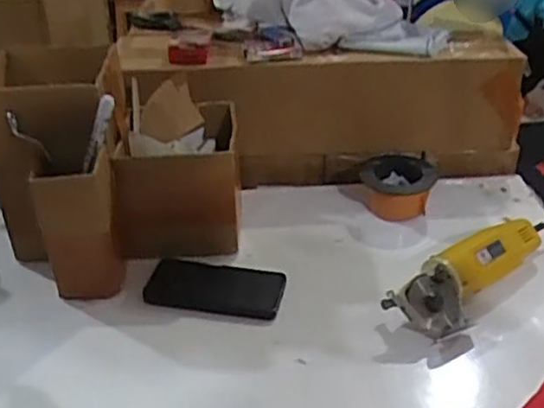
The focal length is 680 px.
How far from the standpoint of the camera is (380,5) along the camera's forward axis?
3.430 ft

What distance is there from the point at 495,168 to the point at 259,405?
22.28 inches

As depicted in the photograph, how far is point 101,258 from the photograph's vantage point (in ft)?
2.938

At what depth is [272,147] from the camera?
3.222 feet

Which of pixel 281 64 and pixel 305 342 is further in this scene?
pixel 281 64

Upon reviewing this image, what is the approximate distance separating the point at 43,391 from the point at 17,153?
28.6 centimetres

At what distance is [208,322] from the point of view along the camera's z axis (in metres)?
0.791

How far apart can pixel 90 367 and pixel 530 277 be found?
21.03 inches

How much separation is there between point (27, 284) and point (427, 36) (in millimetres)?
665

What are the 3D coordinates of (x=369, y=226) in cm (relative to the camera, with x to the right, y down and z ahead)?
(13.7, 3.2, 95.6)

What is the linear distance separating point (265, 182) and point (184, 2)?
44.4 cm

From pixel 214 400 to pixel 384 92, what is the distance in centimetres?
52.0

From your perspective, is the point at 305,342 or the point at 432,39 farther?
the point at 432,39

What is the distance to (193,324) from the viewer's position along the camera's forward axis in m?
0.791

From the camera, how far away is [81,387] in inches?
28.41

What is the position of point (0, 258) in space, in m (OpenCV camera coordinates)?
(-0.368, 0.073, 0.928)

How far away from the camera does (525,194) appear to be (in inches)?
39.10

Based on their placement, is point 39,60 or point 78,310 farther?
point 39,60

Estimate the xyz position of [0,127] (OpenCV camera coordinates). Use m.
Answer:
(-0.320, -0.090, 0.808)

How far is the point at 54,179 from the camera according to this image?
0.756 meters

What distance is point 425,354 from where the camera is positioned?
29.32 inches

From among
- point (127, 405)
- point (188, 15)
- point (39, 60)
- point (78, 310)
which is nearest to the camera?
point (127, 405)

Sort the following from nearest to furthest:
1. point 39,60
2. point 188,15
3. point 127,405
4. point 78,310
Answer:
point 127,405 → point 78,310 → point 39,60 → point 188,15
